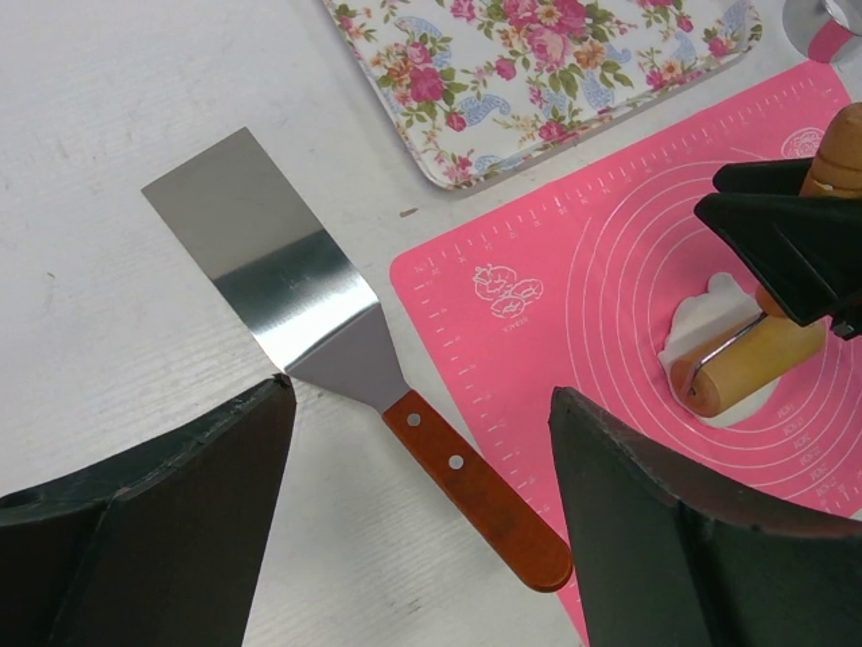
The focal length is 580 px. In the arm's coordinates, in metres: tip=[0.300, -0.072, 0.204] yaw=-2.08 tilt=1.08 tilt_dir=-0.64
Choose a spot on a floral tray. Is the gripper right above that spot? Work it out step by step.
Floral tray: pixel (499, 74)
Spot straight below the gripper: (352, 416)
Offset right in the picture ≈ 0.087 m
Offset up in the picture ≈ 0.226 m
Picture right, in the arm's axes = (cos(yaw), sin(yaw)) = (cos(-2.08), sin(-2.08)) = (-0.487, -0.873)
Picture up, in the arm's axes = (-sin(yaw), cos(yaw)) = (0.873, -0.487)
Move = offset right × picture right + offset up × picture up = 0.087 × (-0.487, -0.873) + 0.226 × (0.873, -0.487) = (0.155, -0.186) m
New position = tip + move = (0.300, -0.072) + (0.155, -0.186) = (0.455, -0.258) m
Distance to move = √(0.155² + (-0.186)²) = 0.242 m
Lined up (within 0.02 m)? 0.242 ≥ 0.02, so no
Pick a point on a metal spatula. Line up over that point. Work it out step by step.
Metal spatula: pixel (229, 205)
Spot straight below the gripper: (352, 416)
Offset right in the picture ≈ -0.076 m
Offset up in the picture ≈ 0.120 m
Picture right, in the arm's axes = (cos(yaw), sin(yaw)) = (cos(-2.08), sin(-2.08)) = (-0.487, -0.873)
Picture up, in the arm's axes = (-sin(yaw), cos(yaw)) = (0.873, -0.487)
Move = offset right × picture right + offset up × picture up = -0.076 × (-0.487, -0.873) + 0.120 × (0.873, -0.487) = (0.142, 0.008) m
New position = tip + move = (0.300, -0.072) + (0.142, 0.008) = (0.442, -0.064) m
Distance to move = √(0.142² + 0.008²) = 0.142 m
Already lined up (within 0.02 m)? 0.142 ≥ 0.02, so no
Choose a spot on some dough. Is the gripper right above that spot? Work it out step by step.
Dough: pixel (717, 310)
Spot straight below the gripper: (352, 416)
Offset right in the picture ≈ 0.245 m
Offset up in the picture ≈ 0.076 m
Picture right, in the arm's axes = (cos(yaw), sin(yaw)) = (cos(-2.08), sin(-2.08)) = (-0.487, -0.873)
Picture up, in the arm's axes = (-sin(yaw), cos(yaw)) = (0.873, -0.487)
Move = offset right × picture right + offset up × picture up = 0.245 × (-0.487, -0.873) + 0.076 × (0.873, -0.487) = (-0.053, -0.251) m
New position = tip + move = (0.300, -0.072) + (-0.053, -0.251) = (0.247, -0.323) m
Distance to move = √((-0.053)² + (-0.251)²) = 0.257 m
Lined up (within 0.02 m)? 0.257 ≥ 0.02, so no
